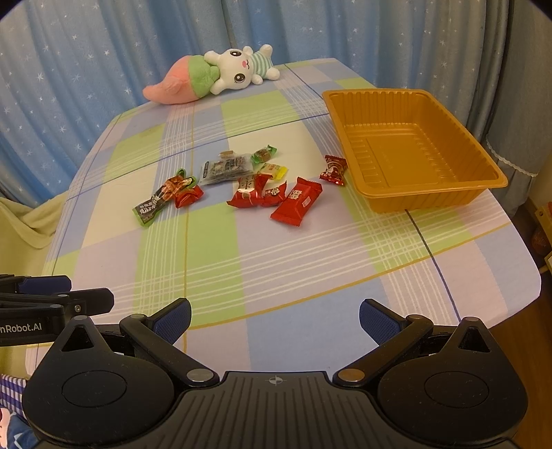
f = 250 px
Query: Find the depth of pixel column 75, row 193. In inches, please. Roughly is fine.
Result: About 19 in.
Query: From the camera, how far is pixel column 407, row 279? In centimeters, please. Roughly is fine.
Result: About 25 cm.
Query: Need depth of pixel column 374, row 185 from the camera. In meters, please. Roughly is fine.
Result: About 0.34 m.
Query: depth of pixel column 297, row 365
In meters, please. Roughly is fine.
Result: About 0.22 m.
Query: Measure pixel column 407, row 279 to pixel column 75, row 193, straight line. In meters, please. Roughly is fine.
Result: About 0.68 m.
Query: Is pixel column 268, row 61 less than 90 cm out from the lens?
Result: Yes.
